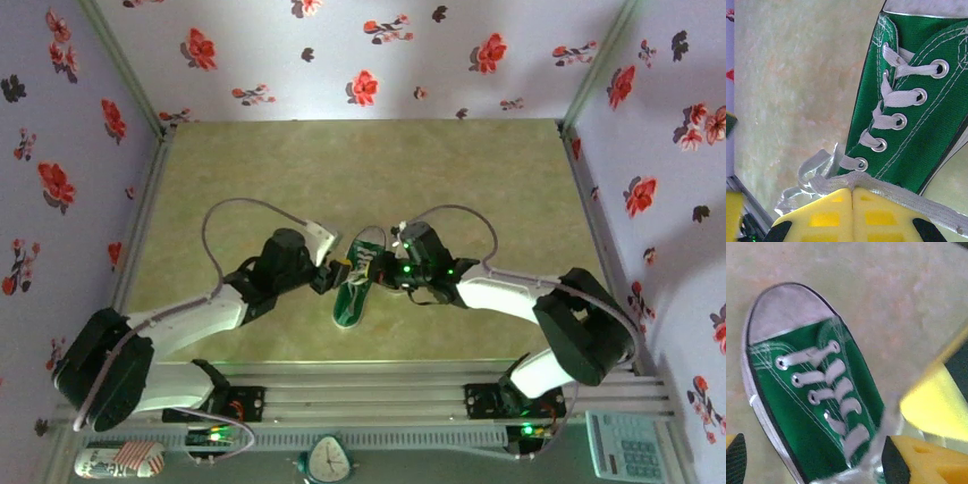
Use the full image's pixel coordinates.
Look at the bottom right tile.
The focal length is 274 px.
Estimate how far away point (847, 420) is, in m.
0.162
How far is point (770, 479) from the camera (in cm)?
18.6
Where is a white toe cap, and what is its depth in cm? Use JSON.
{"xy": [787, 307], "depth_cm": 21.2}
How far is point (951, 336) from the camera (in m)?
0.266
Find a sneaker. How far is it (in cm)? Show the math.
Location: (811, 416)
Endpoints: (767, 434), (871, 376)
Apparent span = √((871 - 767)² + (434 - 376)²) = 119 px
Real span ≈ 8.3 cm
Distance from the camera = focal length · real span / apparent span = 274 · 8.3 / 119 = 19.1 cm
